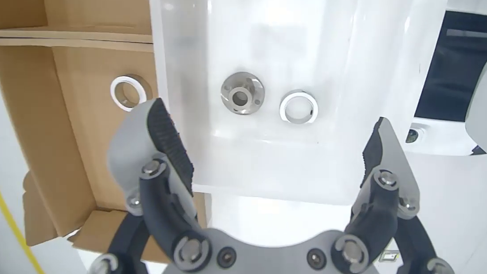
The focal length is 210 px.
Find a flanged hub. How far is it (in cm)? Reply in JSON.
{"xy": [243, 93], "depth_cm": 26.0}
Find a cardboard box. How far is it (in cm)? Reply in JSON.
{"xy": [71, 103], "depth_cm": 29.3}
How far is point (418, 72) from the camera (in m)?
0.260
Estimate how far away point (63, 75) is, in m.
0.278
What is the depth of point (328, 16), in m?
0.241
